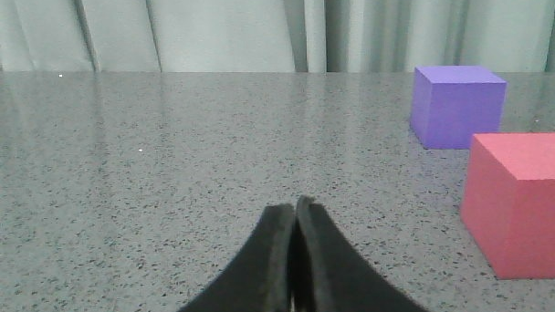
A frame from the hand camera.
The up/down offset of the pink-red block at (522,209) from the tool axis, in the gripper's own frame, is 0.043 m down.
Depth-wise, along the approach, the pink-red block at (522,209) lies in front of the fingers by 0.098 m.
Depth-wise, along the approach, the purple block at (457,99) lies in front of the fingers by 0.262 m.
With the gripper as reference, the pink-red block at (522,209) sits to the right.
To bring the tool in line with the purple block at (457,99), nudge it right.
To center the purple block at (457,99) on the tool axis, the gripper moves 0.141 m right and 0.035 m down.
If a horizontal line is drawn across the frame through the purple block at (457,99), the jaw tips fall below it.
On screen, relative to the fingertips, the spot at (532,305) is lower.
